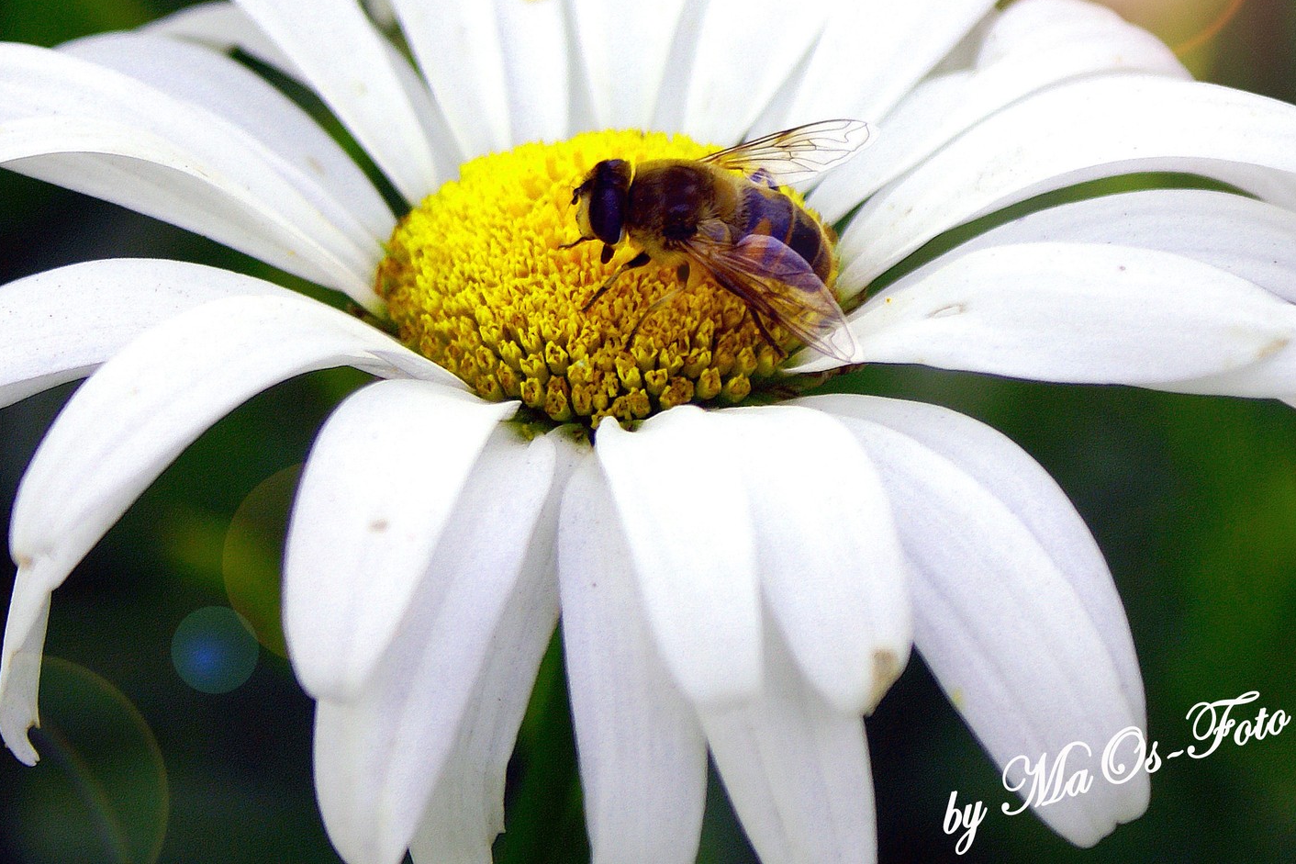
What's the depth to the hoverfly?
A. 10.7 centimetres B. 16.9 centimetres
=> A
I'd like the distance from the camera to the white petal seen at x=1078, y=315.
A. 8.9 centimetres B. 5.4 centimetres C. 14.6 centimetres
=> A
